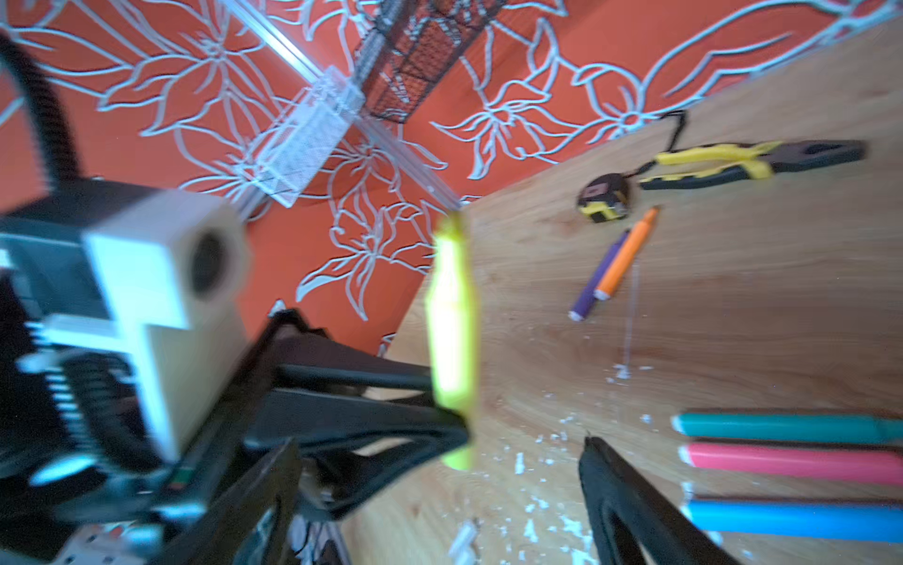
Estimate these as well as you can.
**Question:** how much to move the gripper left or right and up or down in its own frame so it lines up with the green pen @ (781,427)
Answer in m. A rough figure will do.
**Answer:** The gripper should go 0.22m right and 0.08m down.

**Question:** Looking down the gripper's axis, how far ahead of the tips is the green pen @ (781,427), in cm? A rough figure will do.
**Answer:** Looks like 7cm.

